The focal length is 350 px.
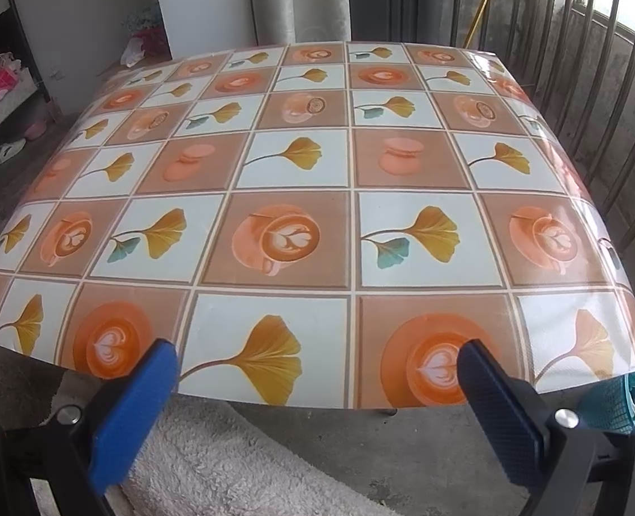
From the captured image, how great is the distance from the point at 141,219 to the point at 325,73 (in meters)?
0.314

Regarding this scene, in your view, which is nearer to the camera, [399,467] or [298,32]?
[399,467]

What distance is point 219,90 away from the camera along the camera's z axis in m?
0.415

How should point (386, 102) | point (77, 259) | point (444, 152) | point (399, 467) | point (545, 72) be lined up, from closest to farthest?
1. point (77, 259)
2. point (444, 152)
3. point (386, 102)
4. point (399, 467)
5. point (545, 72)

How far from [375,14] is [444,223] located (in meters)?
0.901

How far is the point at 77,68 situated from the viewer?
141.1cm

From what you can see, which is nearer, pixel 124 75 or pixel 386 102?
pixel 386 102

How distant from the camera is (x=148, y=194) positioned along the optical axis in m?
0.282

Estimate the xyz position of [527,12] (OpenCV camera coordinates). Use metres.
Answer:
(0.990, -1.131, 1.074)

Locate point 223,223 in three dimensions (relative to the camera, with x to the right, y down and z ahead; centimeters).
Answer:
(-7.1, -2.6, 25.1)

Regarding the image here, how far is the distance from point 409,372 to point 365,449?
18.77 inches

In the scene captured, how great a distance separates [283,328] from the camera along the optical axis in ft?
0.630

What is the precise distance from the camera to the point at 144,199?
0.909 feet

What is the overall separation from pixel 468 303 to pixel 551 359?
65 mm

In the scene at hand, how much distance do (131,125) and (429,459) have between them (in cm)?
71.2

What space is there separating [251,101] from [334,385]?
0.343m

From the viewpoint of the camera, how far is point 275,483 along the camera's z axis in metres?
0.198

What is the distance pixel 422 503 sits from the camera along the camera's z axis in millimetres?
474

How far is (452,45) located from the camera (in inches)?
51.64

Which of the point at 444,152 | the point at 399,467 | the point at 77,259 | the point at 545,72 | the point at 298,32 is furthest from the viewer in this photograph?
the point at 545,72

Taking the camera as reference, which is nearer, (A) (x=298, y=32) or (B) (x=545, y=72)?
(A) (x=298, y=32)

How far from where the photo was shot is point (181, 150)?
1.061 ft

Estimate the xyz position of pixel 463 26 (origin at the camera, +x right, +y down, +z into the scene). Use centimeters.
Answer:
(68.9, -107.3, 123.6)
